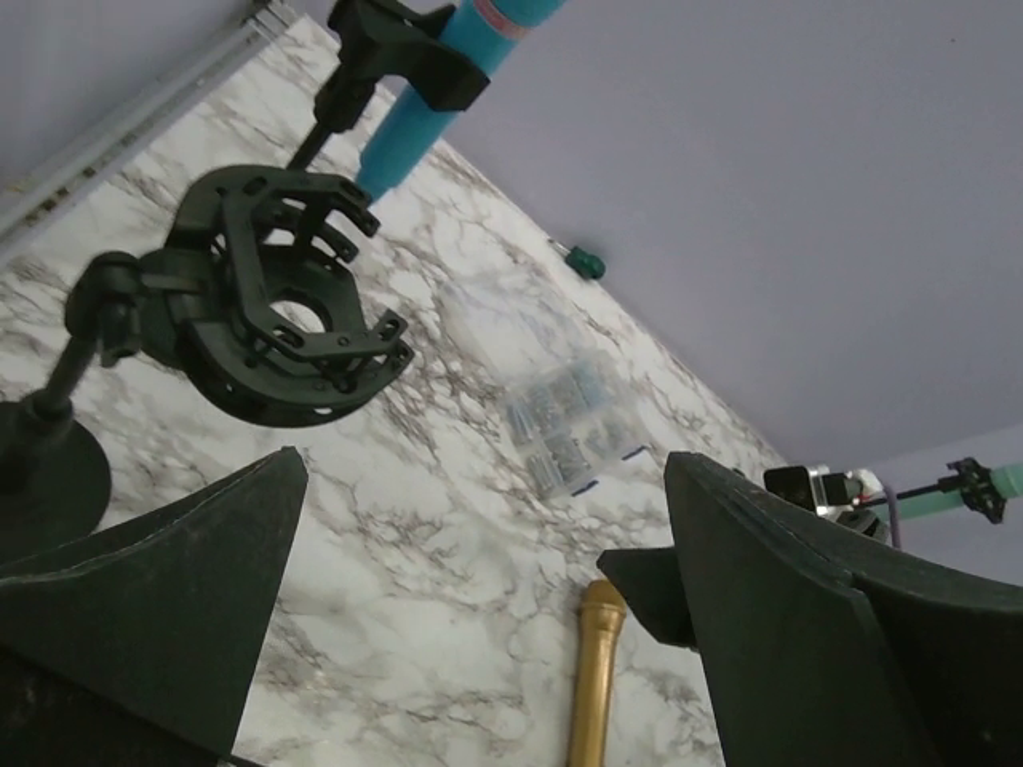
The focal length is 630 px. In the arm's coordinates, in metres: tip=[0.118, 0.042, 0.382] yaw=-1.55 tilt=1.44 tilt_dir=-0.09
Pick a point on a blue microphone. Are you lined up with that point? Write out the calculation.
Blue microphone: at (485, 31)
Going straight down, the gripper lands at: (125, 642)
Offset right in the picture ≈ 0.020 m
Offset up in the picture ≈ 0.253 m
Picture right, in the arm's axes = (cos(yaw), sin(yaw)) = (cos(-1.55), sin(-1.55)) = (0.021, -1.000)
Picture up, in the arm's axes = (-sin(yaw), cos(yaw)) = (1.000, 0.021)
Move = offset right * picture right + offset up * picture up = 0.020 * (0.021, -1.000) + 0.253 * (1.000, 0.021) = (0.253, -0.015) m
Goal = tip + move = (0.118, 0.042) + (0.253, -0.015) = (0.371, 0.027) m
Length of the move = sqrt(0.253^2 + (-0.015)^2) = 0.253 m
Lined up (within 0.02 m)? 0.253 >= 0.02, so no
